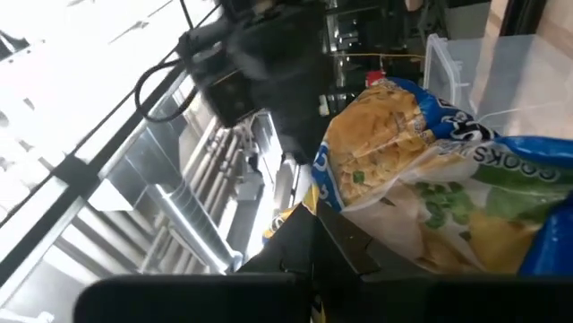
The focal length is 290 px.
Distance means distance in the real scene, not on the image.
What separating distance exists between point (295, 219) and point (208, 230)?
295.6cm

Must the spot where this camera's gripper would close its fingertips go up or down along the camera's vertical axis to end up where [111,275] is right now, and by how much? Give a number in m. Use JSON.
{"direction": "down", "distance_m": 0.840}

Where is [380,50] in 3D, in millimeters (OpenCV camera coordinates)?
(1366, -1692, 4302)

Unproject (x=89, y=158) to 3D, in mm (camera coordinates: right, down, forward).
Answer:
(-945, -29, 1369)

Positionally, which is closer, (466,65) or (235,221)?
(466,65)

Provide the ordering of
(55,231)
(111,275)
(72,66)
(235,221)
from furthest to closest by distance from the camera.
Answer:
(235,221)
(111,275)
(72,66)
(55,231)

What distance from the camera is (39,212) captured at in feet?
3.678

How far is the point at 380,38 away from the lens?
13.831ft

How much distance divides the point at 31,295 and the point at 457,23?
4.375m

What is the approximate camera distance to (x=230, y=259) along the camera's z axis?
329.9cm

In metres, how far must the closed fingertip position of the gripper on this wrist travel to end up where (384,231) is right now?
0.028

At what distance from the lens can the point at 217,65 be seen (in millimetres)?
236

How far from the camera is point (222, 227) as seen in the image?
3.861 m

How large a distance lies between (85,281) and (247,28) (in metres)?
2.469

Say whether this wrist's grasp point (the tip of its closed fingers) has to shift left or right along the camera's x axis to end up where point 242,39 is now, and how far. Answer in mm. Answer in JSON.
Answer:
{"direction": "left", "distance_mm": 39}

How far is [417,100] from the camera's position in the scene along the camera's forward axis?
137 millimetres

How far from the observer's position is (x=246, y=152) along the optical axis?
14.942ft

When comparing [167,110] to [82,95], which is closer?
[82,95]

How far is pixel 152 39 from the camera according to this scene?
260.5 cm

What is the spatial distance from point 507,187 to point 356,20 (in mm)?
4619

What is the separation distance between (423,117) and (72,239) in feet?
7.945

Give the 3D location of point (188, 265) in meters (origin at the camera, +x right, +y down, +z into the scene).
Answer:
(-1.098, 1.104, 3.173)

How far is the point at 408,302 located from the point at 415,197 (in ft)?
0.266

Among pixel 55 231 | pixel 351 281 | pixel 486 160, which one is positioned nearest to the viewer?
pixel 351 281

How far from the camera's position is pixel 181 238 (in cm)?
302.1

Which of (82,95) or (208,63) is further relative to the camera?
(82,95)

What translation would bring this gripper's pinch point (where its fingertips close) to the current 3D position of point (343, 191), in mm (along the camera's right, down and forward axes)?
(13, -8, 13)
